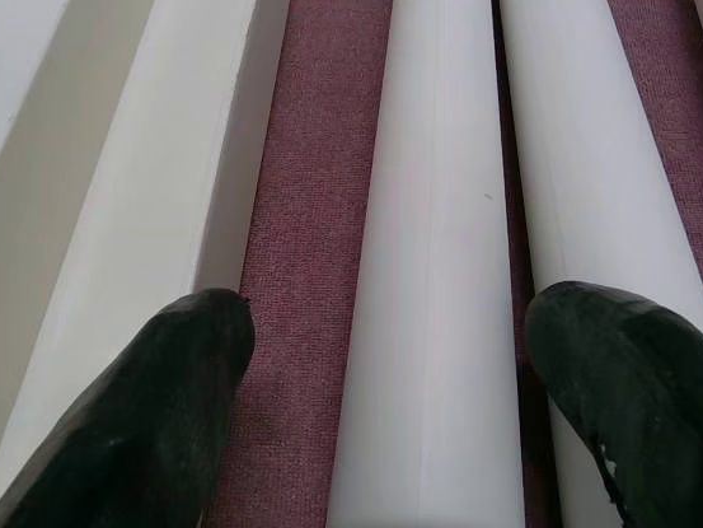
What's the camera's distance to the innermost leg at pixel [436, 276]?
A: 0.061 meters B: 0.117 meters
B
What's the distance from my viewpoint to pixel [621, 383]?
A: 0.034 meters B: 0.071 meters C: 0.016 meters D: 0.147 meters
B
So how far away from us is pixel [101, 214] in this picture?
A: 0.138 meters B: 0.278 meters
A
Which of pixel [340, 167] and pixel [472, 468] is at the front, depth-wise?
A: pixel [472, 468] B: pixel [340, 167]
A
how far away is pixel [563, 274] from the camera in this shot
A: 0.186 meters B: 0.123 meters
B
